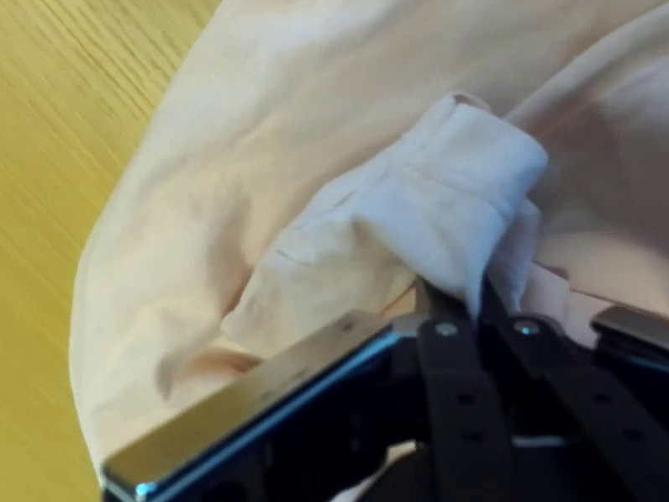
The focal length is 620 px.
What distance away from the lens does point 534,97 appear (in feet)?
0.537

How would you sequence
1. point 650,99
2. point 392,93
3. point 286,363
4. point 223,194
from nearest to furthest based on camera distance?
point 286,363 → point 650,99 → point 392,93 → point 223,194

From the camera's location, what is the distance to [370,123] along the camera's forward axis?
0.179 m

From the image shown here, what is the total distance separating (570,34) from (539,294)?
0.070 metres

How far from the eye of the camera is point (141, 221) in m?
0.208

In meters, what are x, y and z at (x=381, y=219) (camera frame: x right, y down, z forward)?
(0.012, -0.008, 0.155)

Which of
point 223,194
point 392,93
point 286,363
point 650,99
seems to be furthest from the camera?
point 223,194

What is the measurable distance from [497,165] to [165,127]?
0.104 meters

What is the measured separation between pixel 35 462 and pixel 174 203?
0.187 m

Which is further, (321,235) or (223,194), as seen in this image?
(223,194)

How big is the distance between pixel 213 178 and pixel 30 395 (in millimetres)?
160

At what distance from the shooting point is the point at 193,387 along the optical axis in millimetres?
220

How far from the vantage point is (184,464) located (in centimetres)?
9.0

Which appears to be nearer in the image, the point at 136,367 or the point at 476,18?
the point at 476,18

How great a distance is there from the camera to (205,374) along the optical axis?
0.721 ft

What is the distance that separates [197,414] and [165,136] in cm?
11.5

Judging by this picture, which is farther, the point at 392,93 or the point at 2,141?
the point at 2,141

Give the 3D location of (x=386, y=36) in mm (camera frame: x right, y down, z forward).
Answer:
(14, -58, 166)

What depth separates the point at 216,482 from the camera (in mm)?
88

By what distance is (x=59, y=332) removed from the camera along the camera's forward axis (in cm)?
26.1

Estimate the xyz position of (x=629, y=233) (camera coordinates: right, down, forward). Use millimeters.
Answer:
(85, -5, 175)

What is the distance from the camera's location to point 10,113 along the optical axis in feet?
0.699

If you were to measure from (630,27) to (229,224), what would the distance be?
129 mm
